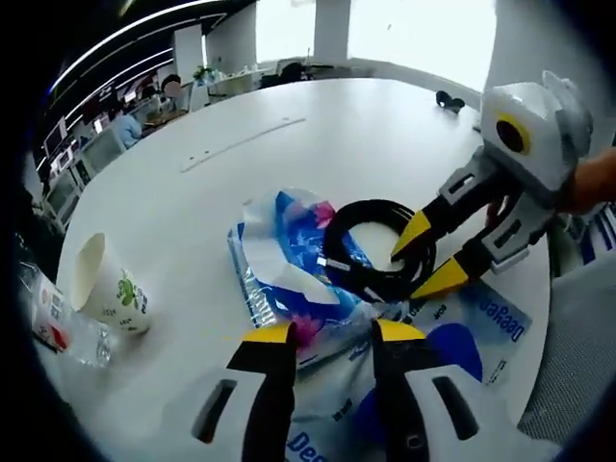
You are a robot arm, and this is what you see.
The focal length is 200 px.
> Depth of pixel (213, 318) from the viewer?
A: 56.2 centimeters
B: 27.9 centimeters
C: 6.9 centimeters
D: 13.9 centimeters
D
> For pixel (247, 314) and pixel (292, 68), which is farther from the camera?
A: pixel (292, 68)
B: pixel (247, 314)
A
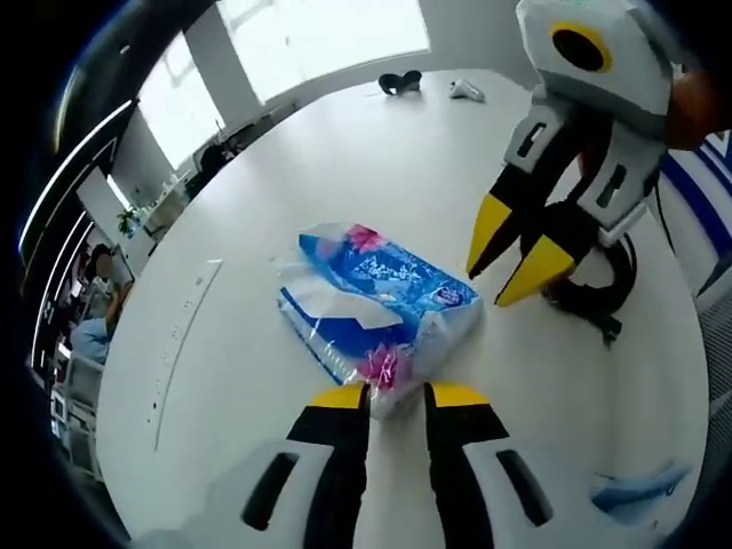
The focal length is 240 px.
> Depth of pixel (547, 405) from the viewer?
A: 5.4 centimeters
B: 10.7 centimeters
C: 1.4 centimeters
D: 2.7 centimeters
B
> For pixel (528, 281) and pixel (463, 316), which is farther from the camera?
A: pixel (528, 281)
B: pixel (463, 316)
B
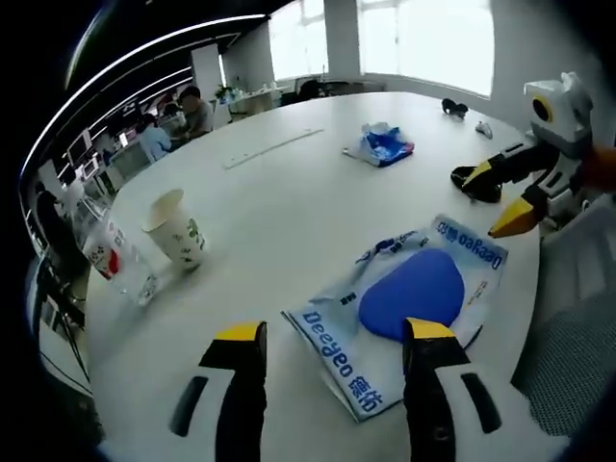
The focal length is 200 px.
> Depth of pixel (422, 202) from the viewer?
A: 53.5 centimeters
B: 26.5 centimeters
B
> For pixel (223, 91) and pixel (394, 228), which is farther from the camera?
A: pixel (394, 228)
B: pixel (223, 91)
B
